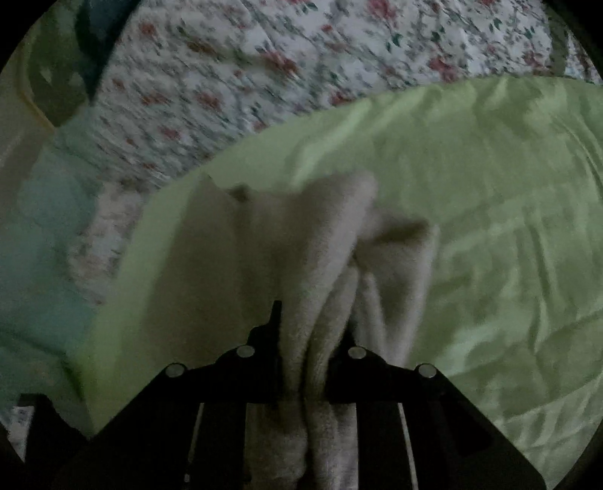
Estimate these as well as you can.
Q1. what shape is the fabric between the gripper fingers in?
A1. It's pinched into a tall, raised fold with loose flaps to either side.

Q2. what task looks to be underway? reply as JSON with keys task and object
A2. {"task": "grasping and handling a cloth, possibly to fold or move it", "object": "grey-beige fabric item"}

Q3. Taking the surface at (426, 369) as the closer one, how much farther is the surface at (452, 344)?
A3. About 3.4 centimeters.

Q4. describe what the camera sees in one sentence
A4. A black two-finger gripper holds a bunched-up grey-beige cloth over a wrinkled light green sheet, with a floral fabric at the top and bluish-green fabric on the left.

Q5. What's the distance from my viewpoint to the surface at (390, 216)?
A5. About 15.2 centimeters.

